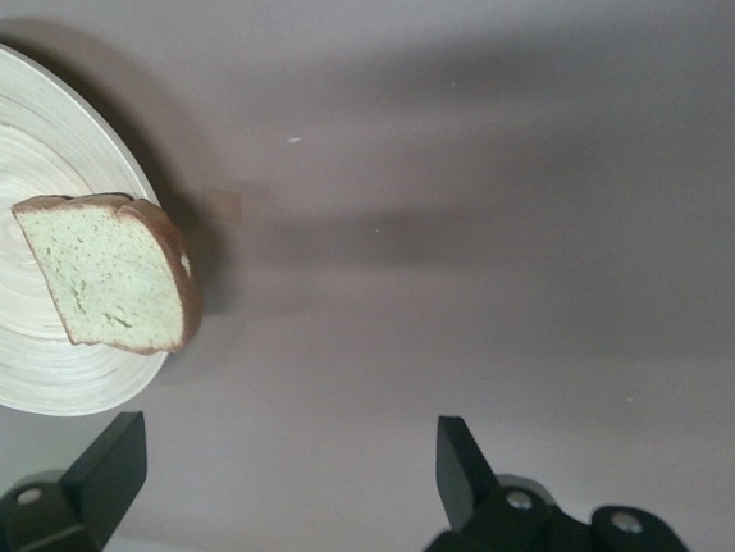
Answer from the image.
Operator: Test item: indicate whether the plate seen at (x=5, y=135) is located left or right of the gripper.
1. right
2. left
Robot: 2.
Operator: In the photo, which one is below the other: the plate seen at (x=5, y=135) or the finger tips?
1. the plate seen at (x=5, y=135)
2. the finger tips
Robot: 2.
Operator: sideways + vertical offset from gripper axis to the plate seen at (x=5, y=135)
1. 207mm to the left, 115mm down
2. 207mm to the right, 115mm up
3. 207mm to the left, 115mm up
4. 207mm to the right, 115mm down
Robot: 3.
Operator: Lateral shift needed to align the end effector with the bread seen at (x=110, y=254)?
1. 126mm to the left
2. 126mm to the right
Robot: 1.
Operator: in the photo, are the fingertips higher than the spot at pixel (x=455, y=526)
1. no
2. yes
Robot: 2.
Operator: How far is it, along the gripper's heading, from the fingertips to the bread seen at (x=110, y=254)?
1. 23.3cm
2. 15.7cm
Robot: 2.
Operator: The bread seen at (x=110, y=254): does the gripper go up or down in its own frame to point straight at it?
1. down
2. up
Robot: 2.
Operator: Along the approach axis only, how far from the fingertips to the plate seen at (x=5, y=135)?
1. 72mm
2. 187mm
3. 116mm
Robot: 2.
